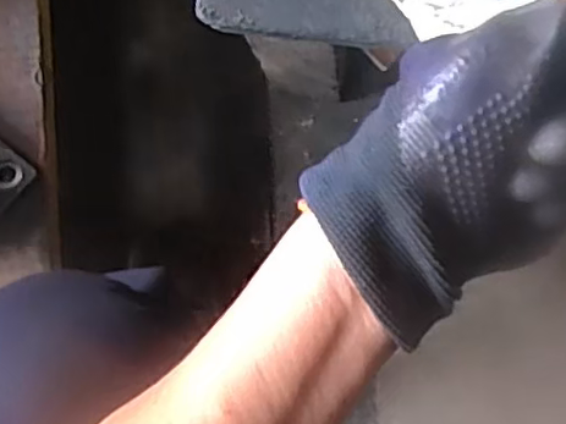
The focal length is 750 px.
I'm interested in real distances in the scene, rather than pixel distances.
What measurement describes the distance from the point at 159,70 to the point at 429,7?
40.7cm

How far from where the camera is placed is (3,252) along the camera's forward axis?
567 millimetres

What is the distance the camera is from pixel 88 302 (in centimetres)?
31.1

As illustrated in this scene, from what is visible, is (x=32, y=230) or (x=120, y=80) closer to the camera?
(x=32, y=230)

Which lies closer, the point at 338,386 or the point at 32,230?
the point at 338,386

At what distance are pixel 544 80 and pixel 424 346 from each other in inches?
18.78

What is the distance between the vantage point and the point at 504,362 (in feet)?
2.213

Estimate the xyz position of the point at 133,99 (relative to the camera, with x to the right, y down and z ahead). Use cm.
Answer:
(-13.5, -10.3, 69.1)

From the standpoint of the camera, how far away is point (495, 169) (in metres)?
0.231

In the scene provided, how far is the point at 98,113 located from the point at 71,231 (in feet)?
0.353

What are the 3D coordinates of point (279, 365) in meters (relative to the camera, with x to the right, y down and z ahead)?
(-0.001, 0.050, 0.243)

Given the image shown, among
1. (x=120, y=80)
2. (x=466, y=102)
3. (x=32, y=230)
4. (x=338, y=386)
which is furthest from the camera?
(x=120, y=80)

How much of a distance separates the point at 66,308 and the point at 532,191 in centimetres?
18.8

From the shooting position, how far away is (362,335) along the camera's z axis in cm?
24.9

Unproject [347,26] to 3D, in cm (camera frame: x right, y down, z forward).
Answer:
(3.2, -9.1, 36.2)

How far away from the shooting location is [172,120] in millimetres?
718

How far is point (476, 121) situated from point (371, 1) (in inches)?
6.07

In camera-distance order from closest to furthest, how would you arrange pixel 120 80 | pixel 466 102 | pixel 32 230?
pixel 466 102 → pixel 32 230 → pixel 120 80

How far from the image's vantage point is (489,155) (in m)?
0.228

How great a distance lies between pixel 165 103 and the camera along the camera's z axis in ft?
2.338

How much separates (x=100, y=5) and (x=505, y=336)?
46.8 centimetres

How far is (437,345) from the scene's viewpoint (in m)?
0.669
